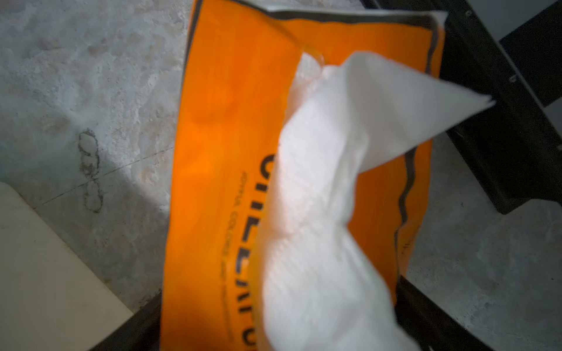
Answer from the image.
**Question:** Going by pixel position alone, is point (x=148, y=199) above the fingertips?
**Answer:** yes

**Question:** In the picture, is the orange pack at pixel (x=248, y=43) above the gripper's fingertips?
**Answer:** yes

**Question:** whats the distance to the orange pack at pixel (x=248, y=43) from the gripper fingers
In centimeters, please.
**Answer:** 9.5

